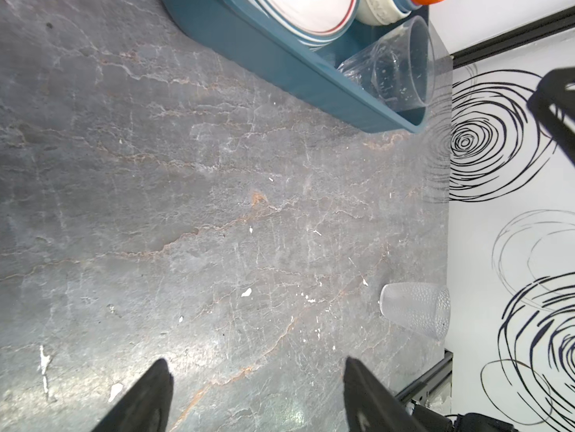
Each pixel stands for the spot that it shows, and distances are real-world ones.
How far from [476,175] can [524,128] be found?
128 mm

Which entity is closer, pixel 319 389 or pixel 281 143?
pixel 281 143

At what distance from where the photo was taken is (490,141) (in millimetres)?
727

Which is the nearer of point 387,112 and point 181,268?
point 181,268

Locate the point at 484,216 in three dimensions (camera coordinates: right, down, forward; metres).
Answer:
(0.482, 0.003, 0.712)

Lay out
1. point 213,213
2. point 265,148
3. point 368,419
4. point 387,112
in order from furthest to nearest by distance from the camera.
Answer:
point 387,112 → point 265,148 → point 213,213 → point 368,419

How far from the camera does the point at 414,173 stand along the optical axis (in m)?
0.546

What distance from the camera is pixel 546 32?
2.196ft

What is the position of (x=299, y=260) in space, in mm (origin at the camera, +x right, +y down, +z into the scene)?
(11, 46, 294)

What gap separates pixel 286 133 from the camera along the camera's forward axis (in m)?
0.279

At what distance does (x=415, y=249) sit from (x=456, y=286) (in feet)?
0.926

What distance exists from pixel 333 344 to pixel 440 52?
2.237ft

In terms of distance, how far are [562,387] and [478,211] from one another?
369 millimetres

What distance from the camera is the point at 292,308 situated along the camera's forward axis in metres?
0.285

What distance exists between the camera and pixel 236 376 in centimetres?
22.9

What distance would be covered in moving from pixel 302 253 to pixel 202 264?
12.5 cm

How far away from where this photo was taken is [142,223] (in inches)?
6.79

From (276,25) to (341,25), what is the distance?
132mm

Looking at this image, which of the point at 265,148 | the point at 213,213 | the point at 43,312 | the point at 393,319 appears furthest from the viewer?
the point at 393,319

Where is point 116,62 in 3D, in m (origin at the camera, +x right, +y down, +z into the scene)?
(-0.112, -0.094, 0.162)

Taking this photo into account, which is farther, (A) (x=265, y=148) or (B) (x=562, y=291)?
(B) (x=562, y=291)

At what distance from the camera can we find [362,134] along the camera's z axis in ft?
1.301

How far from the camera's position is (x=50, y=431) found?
13.4 cm
